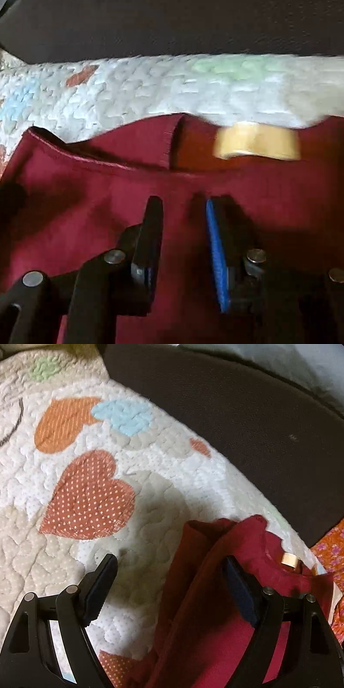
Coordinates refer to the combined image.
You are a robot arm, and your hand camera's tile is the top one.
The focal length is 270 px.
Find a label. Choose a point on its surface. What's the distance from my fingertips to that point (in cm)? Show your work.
Where the fingertips would meet: at (181, 211), depth ~ 12.9 cm
Label: at (258, 140), depth ~ 13.9 cm
Forward = object depth - fingertip depth = 13.9 - 12.9 = 1.0 cm
Right of the fingertips ~ 4.1 cm
Down from the fingertips ~ -3.5 cm
Distance = sqrt(forward**2 + right**2 + down**2) = sqrt(1.0**2 + 4.1**2 + (-3.5)**2) = 5.5 cm
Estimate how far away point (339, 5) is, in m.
0.16
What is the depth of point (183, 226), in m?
0.12
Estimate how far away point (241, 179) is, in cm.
13.0
